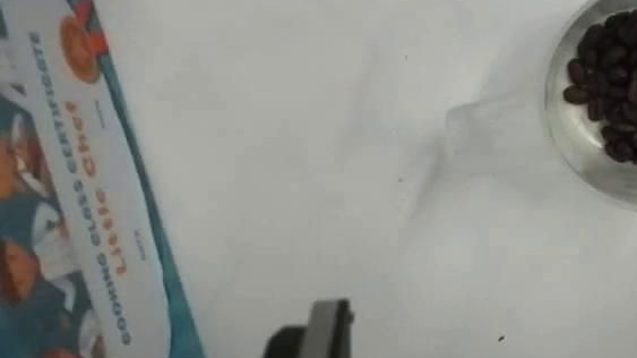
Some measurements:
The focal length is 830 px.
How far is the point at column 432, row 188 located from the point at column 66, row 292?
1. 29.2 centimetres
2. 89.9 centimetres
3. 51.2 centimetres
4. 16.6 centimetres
4
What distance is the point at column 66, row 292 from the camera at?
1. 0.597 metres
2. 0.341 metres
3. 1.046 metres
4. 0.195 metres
2
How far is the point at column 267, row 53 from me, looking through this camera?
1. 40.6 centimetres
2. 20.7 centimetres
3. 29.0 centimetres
1
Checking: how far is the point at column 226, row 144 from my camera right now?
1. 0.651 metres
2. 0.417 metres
2
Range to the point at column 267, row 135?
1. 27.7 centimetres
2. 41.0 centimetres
2
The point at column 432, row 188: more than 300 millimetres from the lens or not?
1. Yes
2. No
1
